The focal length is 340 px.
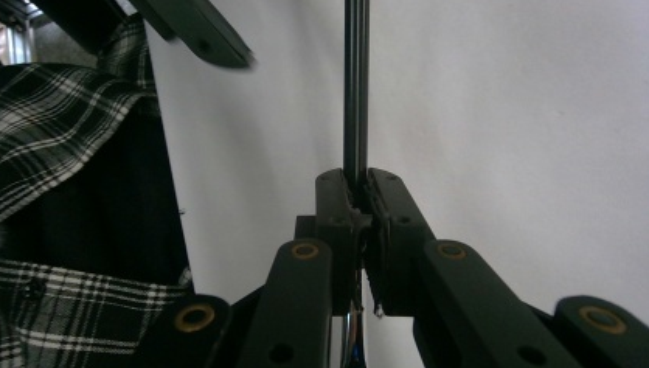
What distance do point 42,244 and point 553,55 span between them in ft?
0.999

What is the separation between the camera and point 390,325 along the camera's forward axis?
16.1 cm

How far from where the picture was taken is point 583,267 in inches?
5.91

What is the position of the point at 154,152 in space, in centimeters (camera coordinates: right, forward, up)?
(-12.0, 23.8, 2.2)

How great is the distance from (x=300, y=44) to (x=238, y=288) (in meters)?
0.139

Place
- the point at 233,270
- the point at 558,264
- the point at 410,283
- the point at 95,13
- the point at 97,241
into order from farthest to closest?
the point at 95,13, the point at 97,241, the point at 233,270, the point at 558,264, the point at 410,283

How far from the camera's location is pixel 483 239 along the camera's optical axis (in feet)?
0.523

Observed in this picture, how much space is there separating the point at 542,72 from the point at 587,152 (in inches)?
1.75

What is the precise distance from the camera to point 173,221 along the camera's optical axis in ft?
0.728

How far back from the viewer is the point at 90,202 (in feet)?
0.716

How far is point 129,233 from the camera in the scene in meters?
0.218

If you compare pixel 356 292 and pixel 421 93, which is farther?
pixel 421 93

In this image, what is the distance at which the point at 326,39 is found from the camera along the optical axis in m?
0.189

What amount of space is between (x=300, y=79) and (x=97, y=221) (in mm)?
159

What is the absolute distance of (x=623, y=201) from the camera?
15.1 centimetres

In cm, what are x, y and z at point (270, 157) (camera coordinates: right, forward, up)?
(-2.9, 18.5, 1.4)

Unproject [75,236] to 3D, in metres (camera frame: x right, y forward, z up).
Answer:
(-0.154, 0.207, -0.033)

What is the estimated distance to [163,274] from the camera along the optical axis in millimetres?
210

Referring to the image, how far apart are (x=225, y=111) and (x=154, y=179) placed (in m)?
0.081

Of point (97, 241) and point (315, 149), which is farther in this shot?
point (97, 241)

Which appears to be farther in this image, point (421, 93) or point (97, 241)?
point (97, 241)

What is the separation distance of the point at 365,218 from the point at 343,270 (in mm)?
18

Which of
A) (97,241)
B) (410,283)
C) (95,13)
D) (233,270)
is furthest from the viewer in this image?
(95,13)
